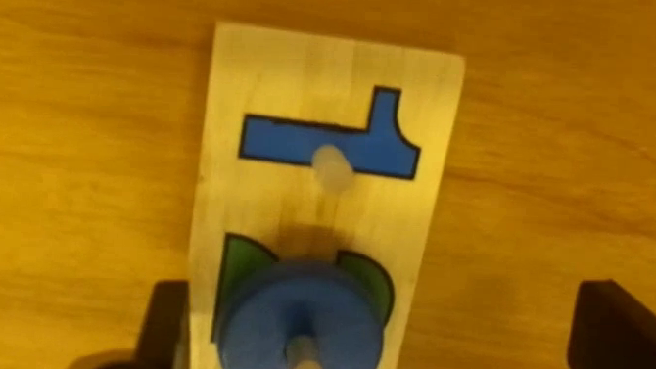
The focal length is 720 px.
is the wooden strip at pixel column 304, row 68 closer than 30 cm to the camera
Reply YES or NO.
YES
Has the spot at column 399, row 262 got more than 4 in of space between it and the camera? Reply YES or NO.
YES
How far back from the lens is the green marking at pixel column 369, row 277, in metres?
Roughly 0.175 m.
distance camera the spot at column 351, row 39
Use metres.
0.159 m from the camera.
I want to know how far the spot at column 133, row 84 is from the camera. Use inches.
Maybe 6.1 in.
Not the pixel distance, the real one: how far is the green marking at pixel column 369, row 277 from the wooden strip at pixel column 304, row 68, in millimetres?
Around 53 mm.
